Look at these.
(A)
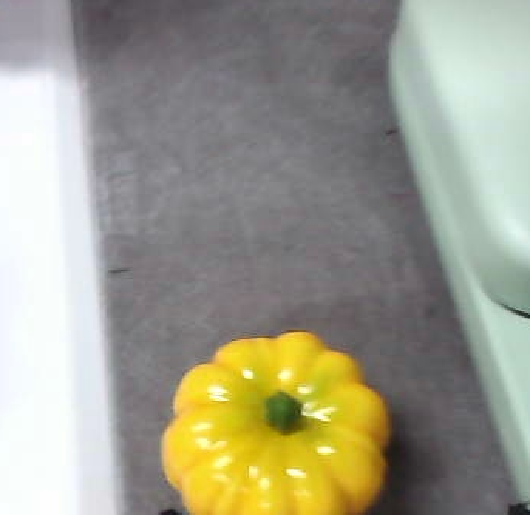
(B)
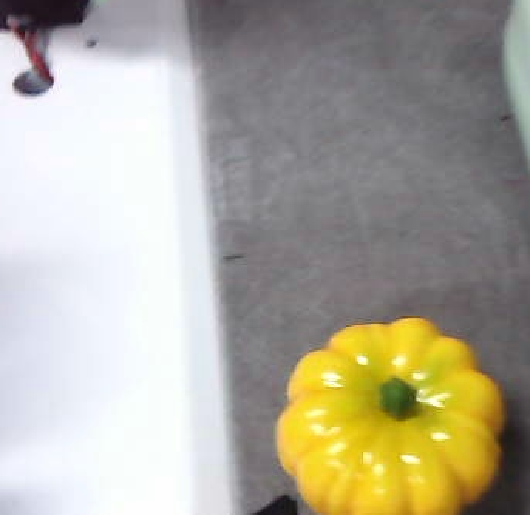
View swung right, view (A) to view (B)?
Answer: no
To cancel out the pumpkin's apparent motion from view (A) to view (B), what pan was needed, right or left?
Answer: right
